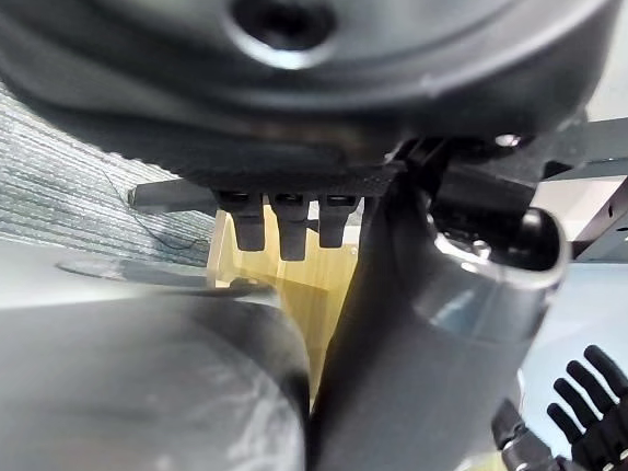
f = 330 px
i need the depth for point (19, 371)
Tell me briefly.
7.5 cm.
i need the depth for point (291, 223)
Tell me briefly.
16.7 cm.
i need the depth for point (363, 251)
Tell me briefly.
6.6 cm.
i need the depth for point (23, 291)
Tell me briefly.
13.3 cm.
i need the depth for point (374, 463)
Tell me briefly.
7.3 cm.
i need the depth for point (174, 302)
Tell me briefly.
9.3 cm.
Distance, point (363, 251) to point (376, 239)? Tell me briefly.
The distance is about 0.6 cm.
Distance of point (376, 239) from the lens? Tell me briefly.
The depth is 6.1 cm.
